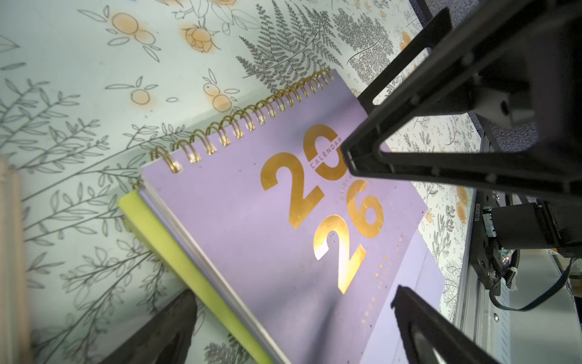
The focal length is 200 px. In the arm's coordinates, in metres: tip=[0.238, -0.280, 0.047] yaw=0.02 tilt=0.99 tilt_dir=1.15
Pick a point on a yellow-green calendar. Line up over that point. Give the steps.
Yellow-green calendar: pixel (176, 252)
Going straight down, the gripper lands at: (289, 295)
Offset right in the image ~ -0.051 m
Offset up in the image ~ 0.018 m
Image right, in the arm's axes = (cos(yaw), sin(yaw)) = (cos(0.02), sin(0.02)) = (1.000, 0.020)
Image up, in the arm's axes = (-sin(yaw), cos(yaw)) = (-0.020, 1.000)
Move = offset right * image right + offset up * image up = -0.051 * (1.000, 0.020) + 0.018 * (-0.020, 1.000) = (-0.051, 0.017) m
Target = tip + move = (0.238, -0.280) + (-0.051, 0.017) = (0.187, -0.263) m
Distance to move = sqrt((-0.051)**2 + 0.017**2) = 0.054 m
Lined up already (within 0.02 m)? 0.054 >= 0.02, so no
